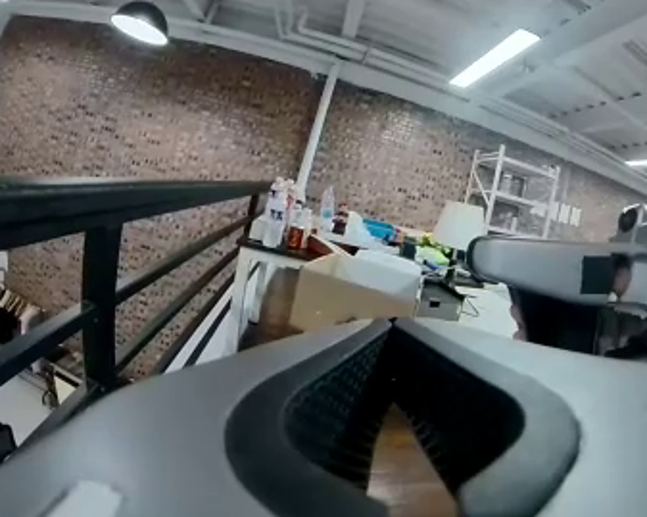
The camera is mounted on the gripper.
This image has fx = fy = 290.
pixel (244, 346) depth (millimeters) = 1851
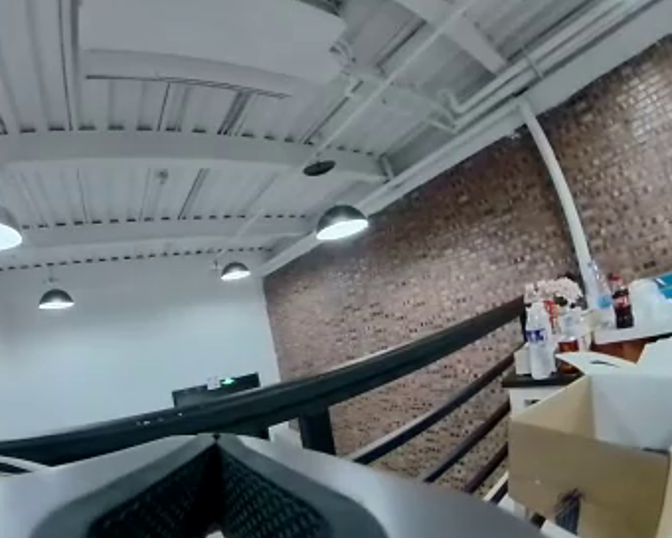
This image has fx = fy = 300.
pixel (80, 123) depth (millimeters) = 1685
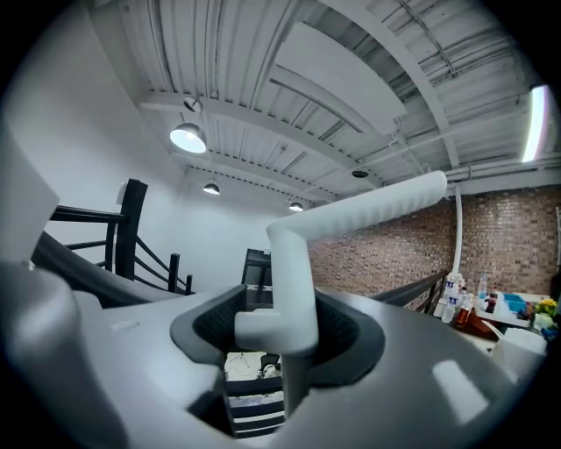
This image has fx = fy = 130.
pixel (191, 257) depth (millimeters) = 4675
